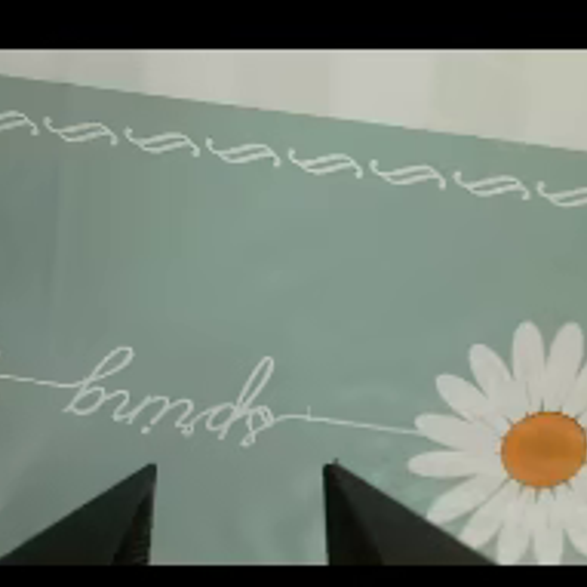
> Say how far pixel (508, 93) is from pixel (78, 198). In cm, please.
Estimated: 18.8 centimeters.
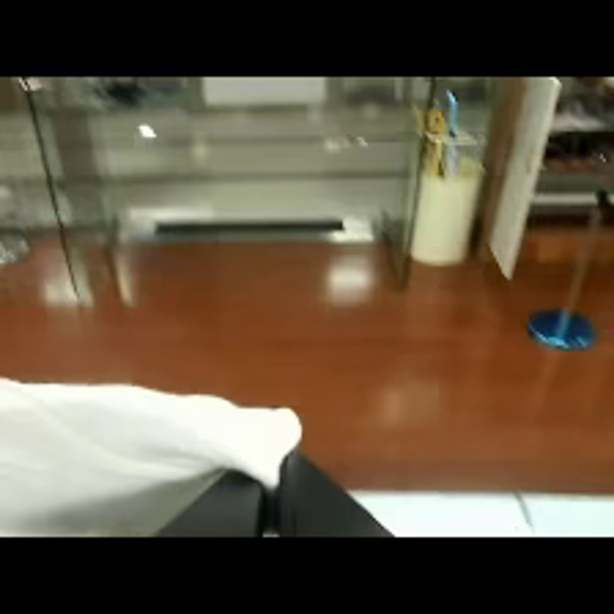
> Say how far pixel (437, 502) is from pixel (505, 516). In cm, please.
Estimated: 8.5 centimeters.
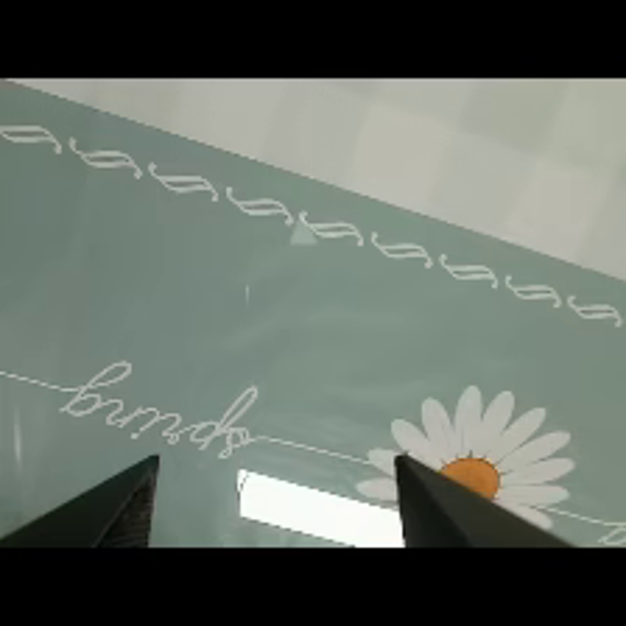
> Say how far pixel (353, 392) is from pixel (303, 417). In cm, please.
Estimated: 3.0 centimeters.
